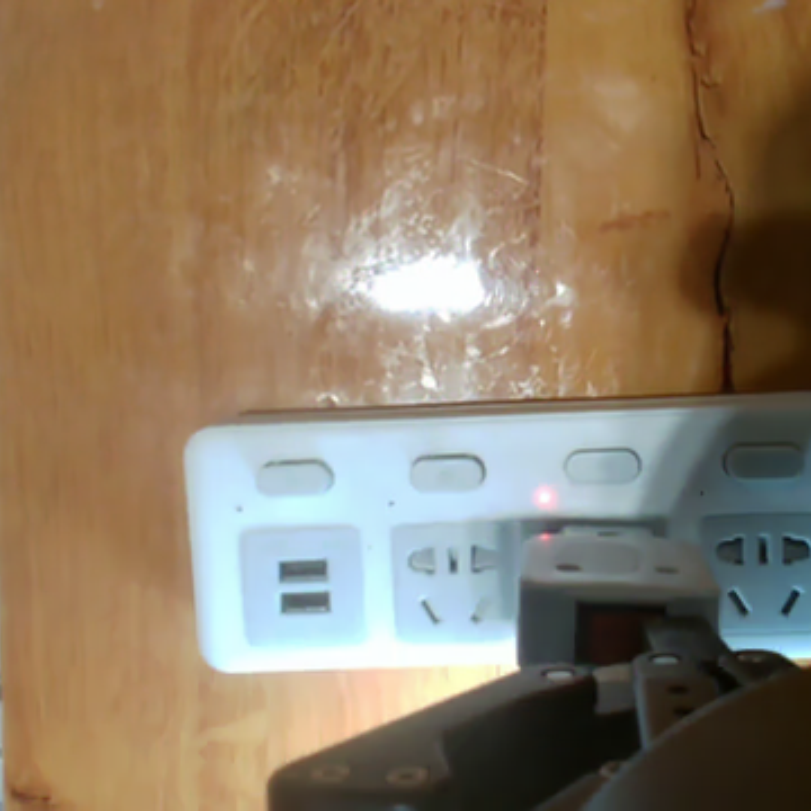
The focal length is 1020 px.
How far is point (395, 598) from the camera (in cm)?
28.3
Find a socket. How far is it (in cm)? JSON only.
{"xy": [767, 548], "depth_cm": 27.6}
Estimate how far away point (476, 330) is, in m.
0.305
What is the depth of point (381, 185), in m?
0.301
